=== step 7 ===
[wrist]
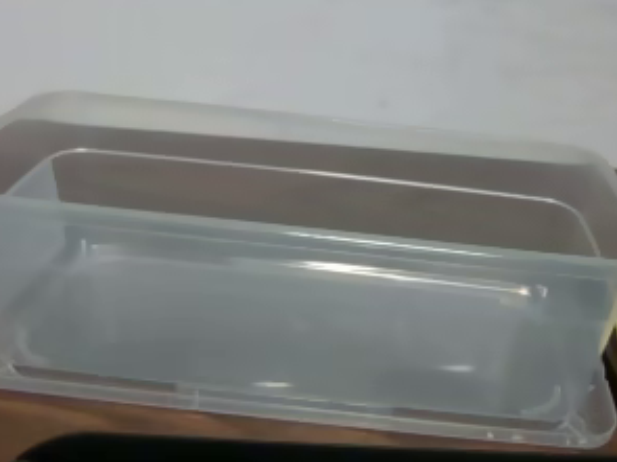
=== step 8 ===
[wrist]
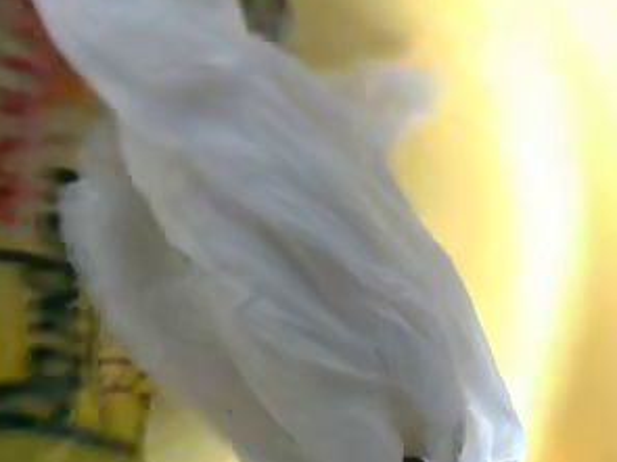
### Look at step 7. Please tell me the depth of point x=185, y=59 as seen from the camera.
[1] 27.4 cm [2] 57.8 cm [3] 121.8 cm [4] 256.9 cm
[2] 57.8 cm

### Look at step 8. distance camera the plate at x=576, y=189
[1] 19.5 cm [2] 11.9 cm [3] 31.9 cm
[2] 11.9 cm

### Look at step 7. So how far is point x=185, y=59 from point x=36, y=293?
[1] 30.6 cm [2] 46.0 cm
[1] 30.6 cm

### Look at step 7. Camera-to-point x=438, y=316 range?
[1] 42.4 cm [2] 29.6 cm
[2] 29.6 cm

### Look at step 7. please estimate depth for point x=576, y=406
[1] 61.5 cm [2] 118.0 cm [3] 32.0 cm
[3] 32.0 cm

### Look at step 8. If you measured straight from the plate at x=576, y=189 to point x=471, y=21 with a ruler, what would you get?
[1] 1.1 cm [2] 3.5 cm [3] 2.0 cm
[2] 3.5 cm

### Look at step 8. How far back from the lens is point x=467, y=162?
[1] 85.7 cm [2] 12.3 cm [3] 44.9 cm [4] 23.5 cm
[2] 12.3 cm

